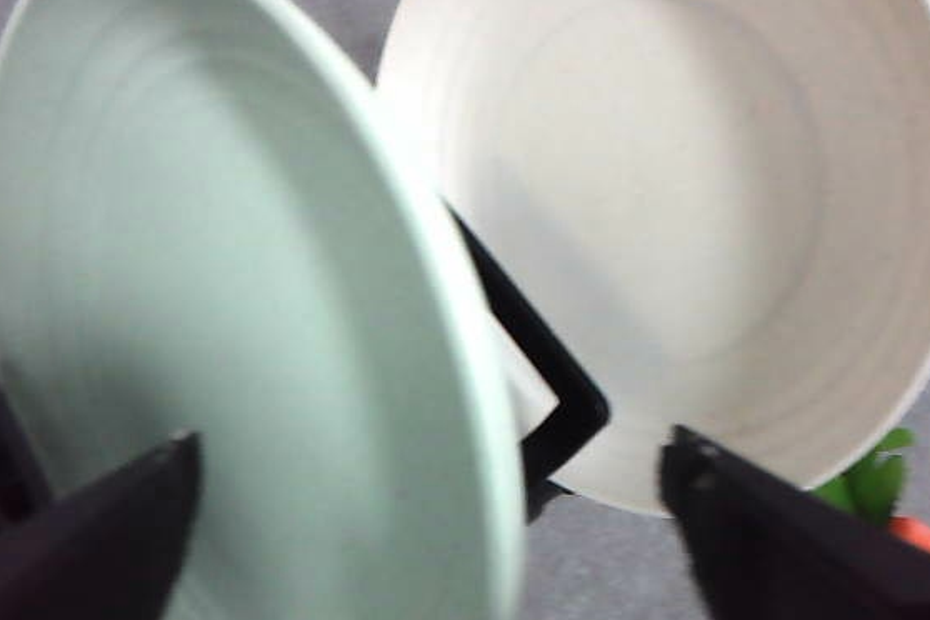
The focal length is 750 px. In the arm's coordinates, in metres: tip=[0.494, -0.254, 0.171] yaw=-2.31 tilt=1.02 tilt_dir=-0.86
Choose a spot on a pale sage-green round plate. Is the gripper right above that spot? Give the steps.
Pale sage-green round plate: at (215, 259)
Where the gripper would land: (433, 453)
Offset right in the picture ≈ -0.048 m
Offset up in the picture ≈ 0.060 m
Picture right, in the arm's axes = (cos(yaw), sin(yaw)) = (cos(-2.31), sin(-2.31)) = (-0.674, -0.739)
Picture up, in the arm's axes = (-sin(yaw), cos(yaw)) = (0.739, -0.674)
Move = offset right × picture right + offset up × picture up = -0.048 × (-0.674, -0.739) + 0.060 × (0.739, -0.674) = (0.077, -0.005) m
Target = tip + move = (0.494, -0.254) + (0.077, -0.005) = (0.571, -0.259) m
Distance to move = √(0.077² + (-0.005)²) = 0.077 m
Lined up (within 0.02 m)? 0.077 ≥ 0.02, so no
